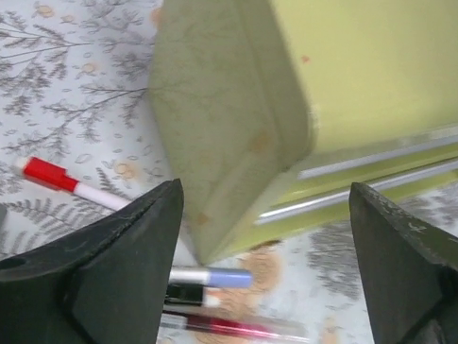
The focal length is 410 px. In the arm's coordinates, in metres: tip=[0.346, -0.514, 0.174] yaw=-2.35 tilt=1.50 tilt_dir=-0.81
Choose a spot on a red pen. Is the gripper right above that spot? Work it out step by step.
Red pen: at (180, 318)
Going straight down, the gripper lands at: (175, 295)
Offset right in the image ≈ 0.004 m
Offset up in the image ≈ -0.014 m
Image right, in the arm's axes = (cos(yaw), sin(yaw)) = (cos(-2.35), sin(-2.35)) = (-0.703, -0.711)
Image up, in the arm's axes = (-sin(yaw), cos(yaw)) = (0.711, -0.703)
Move = offset right · image right + offset up · image up = 0.004 · (-0.703, -0.711) + (-0.014) · (0.711, -0.703) = (-0.013, 0.007) m
New position = tip + move = (0.346, -0.514) + (-0.013, 0.007) = (0.333, -0.507) m
Length of the move = √((-0.013)² + 0.007²) = 0.015 m
Lined up (within 0.02 m)? 0.015 < 0.02, so yes
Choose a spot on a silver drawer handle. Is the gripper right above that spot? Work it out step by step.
Silver drawer handle: at (328, 199)
Going straight down, the gripper lands at: (175, 295)
Offset right in the image ≈ 0.073 m
Offset up in the image ≈ 0.047 m
Image right, in the arm's axes = (cos(yaw), sin(yaw)) = (cos(-2.35), sin(-2.35)) = (-0.703, -0.711)
Image up, in the arm's axes = (-sin(yaw), cos(yaw)) = (0.711, -0.703)
Move = offset right · image right + offset up · image up = 0.073 · (-0.703, -0.711) + 0.047 · (0.711, -0.703) = (-0.018, -0.085) m
New position = tip + move = (0.346, -0.514) + (-0.018, -0.085) = (0.328, -0.599) m
Length of the move = √((-0.018)² + (-0.085)²) = 0.087 m
Lined up (within 0.02 m)? 0.087 ≥ 0.02, so no
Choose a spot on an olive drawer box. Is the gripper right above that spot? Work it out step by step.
Olive drawer box: at (383, 37)
Going straight down, the gripper lands at: (175, 295)
Offset right in the image ≈ 0.034 m
Offset up in the image ≈ 0.056 m
Image right, in the arm's axes = (cos(yaw), sin(yaw)) = (cos(-2.35), sin(-2.35)) = (-0.703, -0.711)
Image up, in the arm's axes = (-sin(yaw), cos(yaw)) = (0.711, -0.703)
Move = offset right · image right + offset up · image up = 0.034 · (-0.703, -0.711) + 0.056 · (0.711, -0.703) = (0.016, -0.064) m
New position = tip + move = (0.346, -0.514) + (0.016, -0.064) = (0.362, -0.578) m
Length of the move = √(0.016² + (-0.064)²) = 0.066 m
Lined up (within 0.02 m)? 0.066 ≥ 0.02, so no
